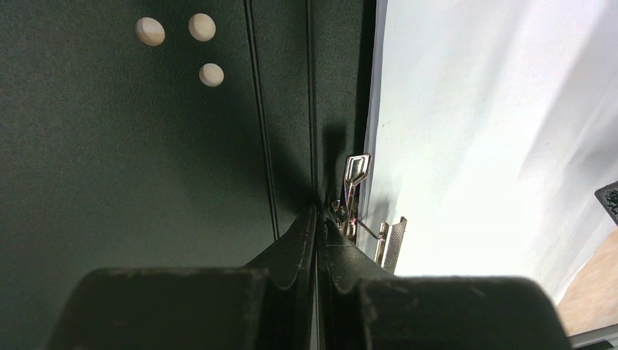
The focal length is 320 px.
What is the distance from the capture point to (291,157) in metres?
0.133

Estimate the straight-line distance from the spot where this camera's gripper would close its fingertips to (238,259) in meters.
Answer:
0.045

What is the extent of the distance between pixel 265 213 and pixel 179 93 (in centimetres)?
6.4

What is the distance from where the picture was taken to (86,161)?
112 mm

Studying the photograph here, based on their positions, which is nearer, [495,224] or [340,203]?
[340,203]

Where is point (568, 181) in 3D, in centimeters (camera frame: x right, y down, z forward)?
(15.8, 0.4, 19.4)

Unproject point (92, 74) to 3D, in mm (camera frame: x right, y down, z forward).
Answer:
(-69, -32, 97)

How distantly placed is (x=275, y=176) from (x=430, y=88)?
7.5 centimetres

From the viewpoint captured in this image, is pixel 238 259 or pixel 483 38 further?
pixel 238 259

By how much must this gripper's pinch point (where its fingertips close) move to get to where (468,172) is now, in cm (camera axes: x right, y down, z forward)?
(8.0, -2.1, 1.5)

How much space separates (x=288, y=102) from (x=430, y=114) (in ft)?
0.206

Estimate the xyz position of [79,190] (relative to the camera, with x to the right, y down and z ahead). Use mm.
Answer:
(-88, 6, 117)

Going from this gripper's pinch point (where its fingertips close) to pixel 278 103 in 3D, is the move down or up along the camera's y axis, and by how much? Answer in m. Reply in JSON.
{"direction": "up", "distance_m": 0.046}

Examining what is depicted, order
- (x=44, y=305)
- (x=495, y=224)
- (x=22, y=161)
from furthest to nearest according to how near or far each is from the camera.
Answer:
(x=495, y=224), (x=44, y=305), (x=22, y=161)

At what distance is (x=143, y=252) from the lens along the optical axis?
0.458 feet

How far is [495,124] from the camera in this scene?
5.96 inches

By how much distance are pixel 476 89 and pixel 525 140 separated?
0.169ft

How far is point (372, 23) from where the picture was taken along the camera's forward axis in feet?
0.368

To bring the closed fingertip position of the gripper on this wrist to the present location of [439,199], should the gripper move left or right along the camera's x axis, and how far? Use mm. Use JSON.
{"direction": "right", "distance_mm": 67}

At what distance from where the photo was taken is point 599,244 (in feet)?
0.836

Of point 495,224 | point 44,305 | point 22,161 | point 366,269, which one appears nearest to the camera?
point 366,269

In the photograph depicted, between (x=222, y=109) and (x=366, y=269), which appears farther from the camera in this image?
(x=222, y=109)

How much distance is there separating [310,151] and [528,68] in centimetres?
10.4

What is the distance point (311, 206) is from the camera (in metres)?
0.141

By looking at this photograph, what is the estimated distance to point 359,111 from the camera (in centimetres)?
13.0

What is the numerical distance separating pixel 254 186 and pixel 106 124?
0.059 metres

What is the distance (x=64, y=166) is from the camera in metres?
0.111
